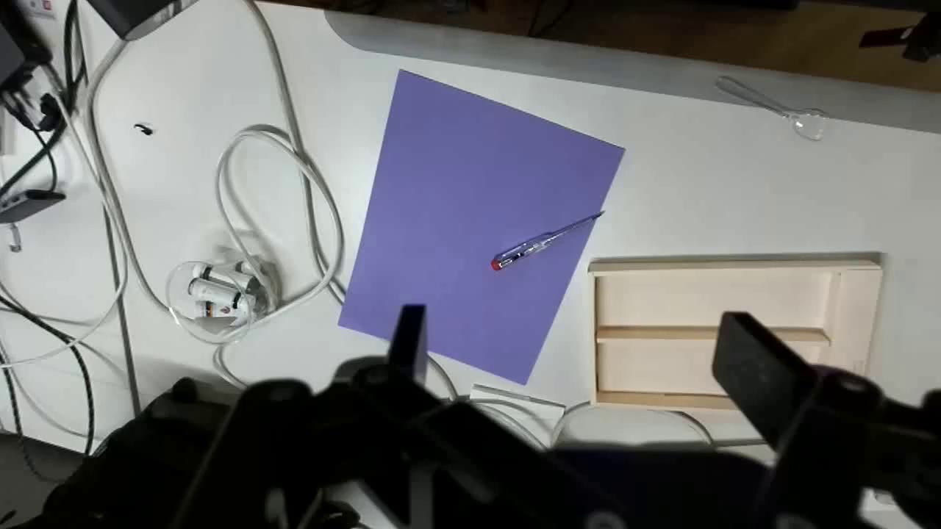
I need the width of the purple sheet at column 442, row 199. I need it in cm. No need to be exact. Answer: 26 centimetres
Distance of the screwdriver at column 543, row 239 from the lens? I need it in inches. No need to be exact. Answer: 25 inches
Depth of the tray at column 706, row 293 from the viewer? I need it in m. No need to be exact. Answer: 0.61 metres
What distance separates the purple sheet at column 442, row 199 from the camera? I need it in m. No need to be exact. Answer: 0.63 metres
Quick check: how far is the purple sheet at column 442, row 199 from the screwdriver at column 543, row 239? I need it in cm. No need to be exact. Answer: 13 centimetres
